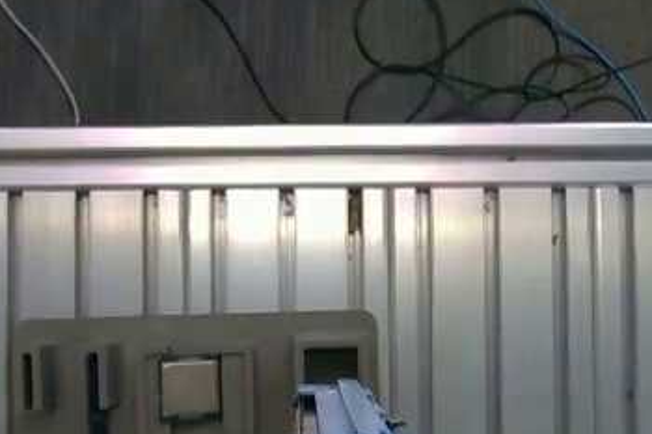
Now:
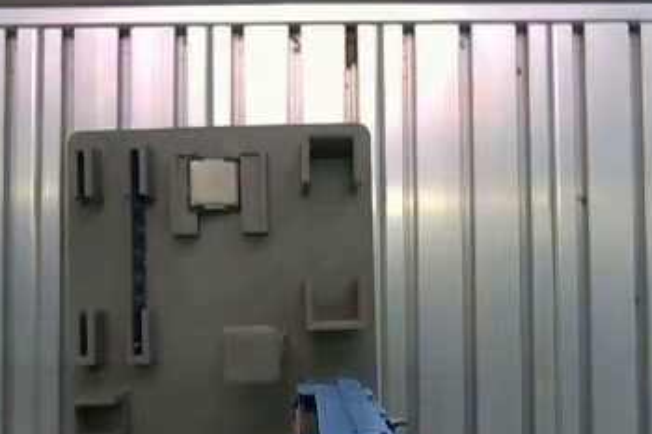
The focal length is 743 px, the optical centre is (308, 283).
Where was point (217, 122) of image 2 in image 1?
[195, 304]
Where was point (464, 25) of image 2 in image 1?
[490, 187]
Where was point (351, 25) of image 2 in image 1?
[354, 187]
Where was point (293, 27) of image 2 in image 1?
[285, 189]
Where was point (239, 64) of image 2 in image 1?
[221, 232]
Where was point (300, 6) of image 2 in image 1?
[293, 164]
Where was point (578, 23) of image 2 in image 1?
[625, 184]
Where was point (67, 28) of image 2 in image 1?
[15, 191]
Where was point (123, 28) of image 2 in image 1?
[81, 191]
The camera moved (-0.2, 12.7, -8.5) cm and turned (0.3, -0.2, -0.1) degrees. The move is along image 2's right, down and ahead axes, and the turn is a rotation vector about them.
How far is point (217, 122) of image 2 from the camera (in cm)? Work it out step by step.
Same point in image 1: (195, 304)
Lens distortion: small
Without the rotation = (195, 304) rotated by (-0.3, 0.2, 0.1) degrees = (198, 308)
Disparity in y = 308 - 122 = 186 px
Pixels from centre = 308 - 283 = 25 px
Depth = (focal length * move down - pixels from centre * move ahead) / disparity = (743 * 12.7 - 25 * (-8.5)) / 186 = (9436.1 - (-212.5)) / 186 = 9648.6 / 186 = 51.9 cm
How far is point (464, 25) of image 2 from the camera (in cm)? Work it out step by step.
Same point in image 1: (490, 187)
Lens distortion: small
Without the rotation = (490, 187) rotated by (-0.3, 0.2, 0.1) degrees = (493, 191)
Disparity in y = 191 - 25 = 166 px
Pixels from centre = 191 - 283 = -92 px
Depth = (focal length * move down - pixels from centre * move ahead) / disparity = (743 * 12.7 - (-92) * (-8.5)) / 166 = (9436.1 - 782) / 166 = 8654.1 / 166 = 52.1 cm
